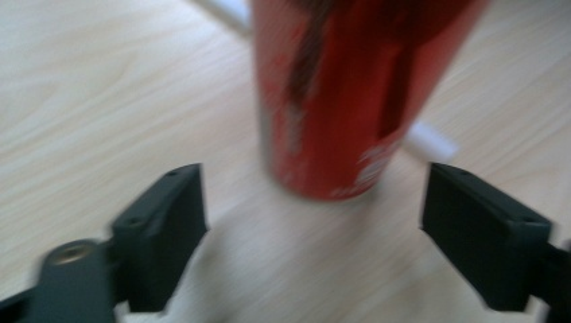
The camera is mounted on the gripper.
Estimate depth: the red can at (350, 88).
A) 1.8 inches
B) 2.9 inches
C) 1.1 inches
=> B
From this vantage point, how far off is pixel (177, 132)?
A) 11.3 inches
B) 5.5 inches
=> B
Say how far pixel (185, 183) is from the red can at (350, 88).
A) 18.7 inches
B) 4.3 inches
C) 8.9 inches
D) 2.0 inches
=> D
i need the depth for pixel (185, 183)
A) 9.2 inches
B) 3.2 inches
C) 6.5 inches
D) 4.6 inches
=> B
